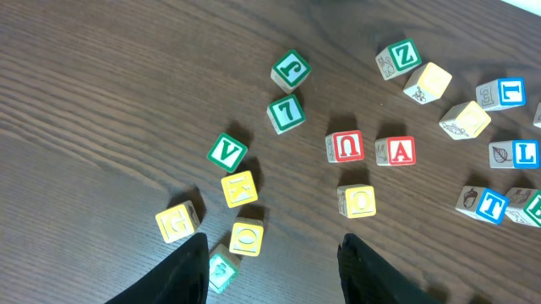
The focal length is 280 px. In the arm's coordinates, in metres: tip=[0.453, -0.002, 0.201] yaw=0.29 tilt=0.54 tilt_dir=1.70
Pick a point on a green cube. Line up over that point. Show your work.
Green cube: at (228, 151)
Going straight down, the gripper lands at: (254, 200)
Gap right in the picture ≈ -0.026 m
Gap up in the picture ≈ 0.047 m
Picture right, in the arm's axes = (cos(yaw), sin(yaw)) = (cos(0.29), sin(0.29)) = (0.958, 0.286)
Picture up, in the arm's axes = (-sin(yaw), cos(yaw)) = (-0.286, 0.958)
Move = gap right × picture right + gap up × picture up = -0.026 × (0.958, 0.286) + 0.047 × (-0.286, 0.958) = (-0.038, 0.038) m
Goal = tip + move = (0.453, -0.002) + (-0.038, 0.038) = (0.415, 0.036) m
Length of the move = √((-0.038)² + 0.038²) = 0.054 m
Lined up before the move (within 0.02 m)? 0.054 ≥ 0.02, so no
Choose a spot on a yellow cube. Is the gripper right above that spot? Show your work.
Yellow cube: at (237, 182)
Going straight down, the gripper lands at: (254, 200)
Gap right in the picture ≈ -0.016 m
Gap up in the picture ≈ 0.017 m
Picture right, in the arm's axes = (cos(yaw), sin(yaw)) = (cos(0.29), sin(0.29)) = (0.958, 0.286)
Picture up, in the arm's axes = (-sin(yaw), cos(yaw)) = (-0.286, 0.958)
Move = gap right × picture right + gap up × picture up = -0.016 × (0.958, 0.286) + 0.017 × (-0.286, 0.958) = (-0.020, 0.012) m
Goal = tip + move = (0.453, -0.002) + (-0.020, 0.012) = (0.433, 0.010) m
Length of the move = √((-0.020)² + 0.012²) = 0.023 m
Lined up (within 0.02 m)? 0.023 ≥ 0.02, so no
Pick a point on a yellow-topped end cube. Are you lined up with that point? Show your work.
Yellow-topped end cube: at (247, 236)
Going straight down, the gripper lands at: (254, 200)
Gap right in the picture ≈ -0.006 m
Gap up in the picture ≈ -0.035 m
Picture right, in the arm's axes = (cos(yaw), sin(yaw)) = (cos(0.29), sin(0.29)) = (0.958, 0.286)
Picture up, in the arm's axes = (-sin(yaw), cos(yaw)) = (-0.286, 0.958)
Move = gap right × picture right + gap up × picture up = -0.006 × (0.958, 0.286) + (-0.035) × (-0.286, 0.958) = (0.004, -0.035) m
Goal = tip + move = (0.453, -0.002) + (0.004, -0.035) = (0.457, -0.037) m
Length of the move = √(0.004² + (-0.035)²) = 0.035 m
Lined up (within 0.02 m)? 0.035 ≥ 0.02, so no
